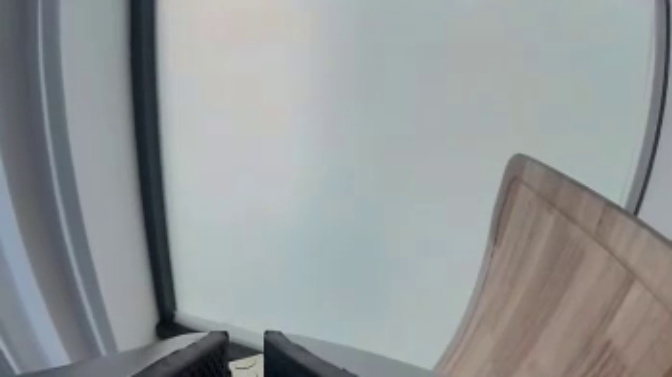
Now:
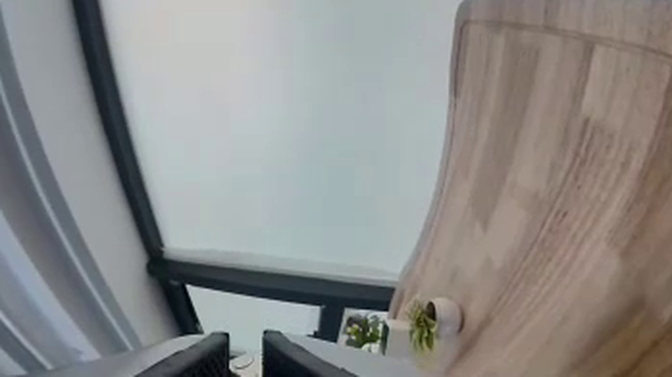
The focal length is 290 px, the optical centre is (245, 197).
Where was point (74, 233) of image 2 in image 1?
[93, 289]
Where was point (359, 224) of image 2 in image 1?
[377, 324]
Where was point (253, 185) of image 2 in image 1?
[277, 273]
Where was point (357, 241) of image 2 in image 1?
[372, 340]
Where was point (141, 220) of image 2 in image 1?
[160, 283]
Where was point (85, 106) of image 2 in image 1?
[126, 170]
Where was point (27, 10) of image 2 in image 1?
[87, 71]
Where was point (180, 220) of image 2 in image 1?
[198, 292]
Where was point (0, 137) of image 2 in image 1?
[39, 184]
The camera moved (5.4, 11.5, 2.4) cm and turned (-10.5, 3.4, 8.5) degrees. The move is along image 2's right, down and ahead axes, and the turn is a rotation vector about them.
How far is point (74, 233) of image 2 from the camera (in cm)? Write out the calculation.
Same point in image 1: (93, 289)
Lens distortion: too large to triangulate
Depth by eye ≈ 100.1 cm
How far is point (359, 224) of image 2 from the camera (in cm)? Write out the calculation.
Same point in image 1: (377, 324)
Lens distortion: too large to triangulate
Depth by eye ≈ 106.2 cm
